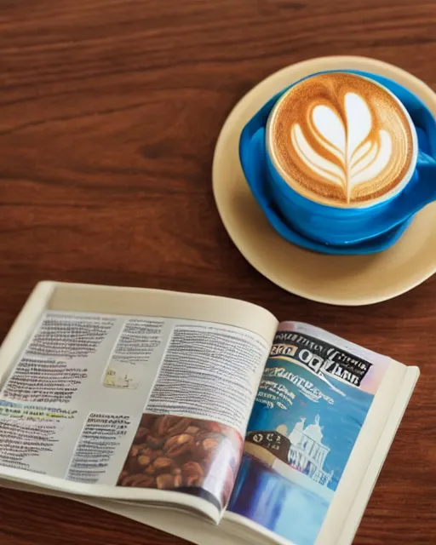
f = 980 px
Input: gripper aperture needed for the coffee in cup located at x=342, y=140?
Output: 3.5 inches
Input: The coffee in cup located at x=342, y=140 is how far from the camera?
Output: 22.7 inches
